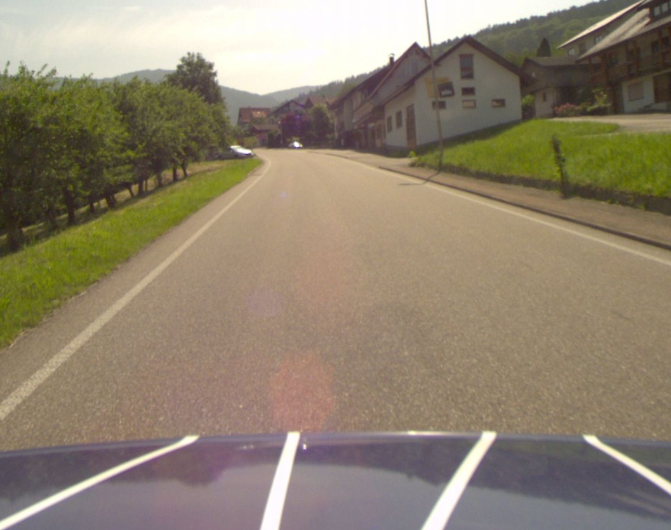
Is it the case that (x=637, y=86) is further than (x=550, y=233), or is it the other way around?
(x=637, y=86)

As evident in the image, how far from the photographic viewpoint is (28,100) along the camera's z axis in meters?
14.3

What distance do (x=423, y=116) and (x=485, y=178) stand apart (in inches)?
1082

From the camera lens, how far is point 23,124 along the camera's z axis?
46.2 ft

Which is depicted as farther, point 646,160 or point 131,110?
point 131,110

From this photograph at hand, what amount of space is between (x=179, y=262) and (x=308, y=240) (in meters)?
2.38

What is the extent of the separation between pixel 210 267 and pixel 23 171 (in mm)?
10078

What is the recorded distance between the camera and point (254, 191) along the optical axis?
19679mm

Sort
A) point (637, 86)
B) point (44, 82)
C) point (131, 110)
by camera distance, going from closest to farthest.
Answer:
point (44, 82)
point (131, 110)
point (637, 86)

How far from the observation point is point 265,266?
8004mm

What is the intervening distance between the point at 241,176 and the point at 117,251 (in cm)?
1814

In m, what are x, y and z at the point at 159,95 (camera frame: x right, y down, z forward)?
(-9.33, -8.79, 28.63)

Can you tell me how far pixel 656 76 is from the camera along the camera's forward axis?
43.4 m

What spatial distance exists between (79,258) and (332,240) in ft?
13.0

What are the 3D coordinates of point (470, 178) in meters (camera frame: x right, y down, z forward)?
(4.80, -3.19, 20.98)

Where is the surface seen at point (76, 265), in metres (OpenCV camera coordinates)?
(-3.63, 0.00, 7.99)

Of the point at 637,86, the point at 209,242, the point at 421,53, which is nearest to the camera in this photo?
the point at 209,242

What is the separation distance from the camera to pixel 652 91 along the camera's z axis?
44.2 m

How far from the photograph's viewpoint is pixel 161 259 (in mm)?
8704

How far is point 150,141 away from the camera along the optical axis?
24420 millimetres

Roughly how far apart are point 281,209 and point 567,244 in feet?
23.1

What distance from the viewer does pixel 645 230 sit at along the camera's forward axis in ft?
32.0

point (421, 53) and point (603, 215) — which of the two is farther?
point (421, 53)
